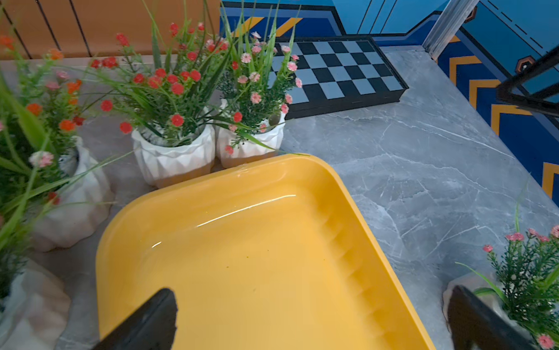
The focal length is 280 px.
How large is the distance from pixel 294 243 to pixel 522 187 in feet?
1.59

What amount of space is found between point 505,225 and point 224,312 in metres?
0.47

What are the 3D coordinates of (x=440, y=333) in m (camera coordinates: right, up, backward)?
(0.203, -0.184, -0.347)

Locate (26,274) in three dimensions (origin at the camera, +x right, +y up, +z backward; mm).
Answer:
(-187, -68, -244)

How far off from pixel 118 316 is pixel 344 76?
0.44 m

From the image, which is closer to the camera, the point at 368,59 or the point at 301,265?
the point at 301,265

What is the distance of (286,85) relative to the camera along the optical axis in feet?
1.01

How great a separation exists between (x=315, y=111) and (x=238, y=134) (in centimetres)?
21.3

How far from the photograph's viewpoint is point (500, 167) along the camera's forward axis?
0.52m

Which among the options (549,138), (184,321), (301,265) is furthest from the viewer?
(549,138)

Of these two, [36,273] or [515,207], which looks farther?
[515,207]

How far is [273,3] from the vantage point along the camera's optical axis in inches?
19.50

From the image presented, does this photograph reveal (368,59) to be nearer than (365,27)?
Yes

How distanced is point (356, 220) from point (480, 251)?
0.25m

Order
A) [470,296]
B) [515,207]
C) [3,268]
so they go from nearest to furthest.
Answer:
[470,296]
[3,268]
[515,207]

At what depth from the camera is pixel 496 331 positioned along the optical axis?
72 mm

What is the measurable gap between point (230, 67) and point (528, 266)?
366mm

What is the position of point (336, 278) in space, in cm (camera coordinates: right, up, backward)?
(7.2, -11.7, -35.1)

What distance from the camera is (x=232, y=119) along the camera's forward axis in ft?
0.92

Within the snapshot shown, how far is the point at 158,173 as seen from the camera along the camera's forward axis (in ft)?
1.10

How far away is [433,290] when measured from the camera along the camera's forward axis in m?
0.37

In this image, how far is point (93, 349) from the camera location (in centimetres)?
7.8

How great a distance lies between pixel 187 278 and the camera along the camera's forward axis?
1.070 feet
